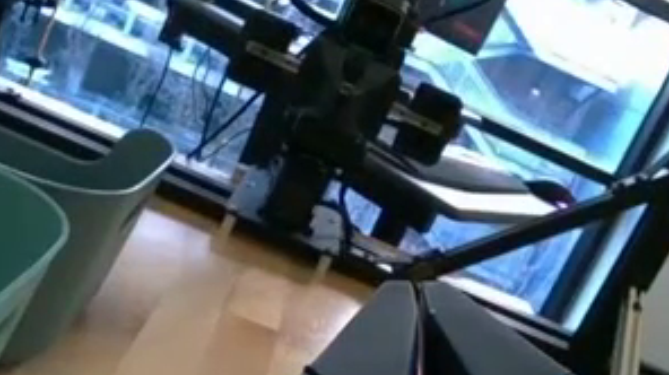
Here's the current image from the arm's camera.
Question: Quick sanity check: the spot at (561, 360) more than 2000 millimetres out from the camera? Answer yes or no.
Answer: No

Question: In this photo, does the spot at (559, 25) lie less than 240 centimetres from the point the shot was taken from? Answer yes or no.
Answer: No

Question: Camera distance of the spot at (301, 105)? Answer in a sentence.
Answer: The range from the camera to the spot at (301, 105) is 61.1 centimetres.

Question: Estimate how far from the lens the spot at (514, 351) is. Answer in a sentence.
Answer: The estimated depth of the spot at (514, 351) from the camera is 8.0 centimetres.

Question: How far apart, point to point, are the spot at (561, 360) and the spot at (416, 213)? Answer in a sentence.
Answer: A straight line from the spot at (561, 360) to the spot at (416, 213) would be 31.6 centimetres long.

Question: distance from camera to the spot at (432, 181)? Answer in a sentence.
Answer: The spot at (432, 181) appears at a camera distance of 109.1 centimetres.

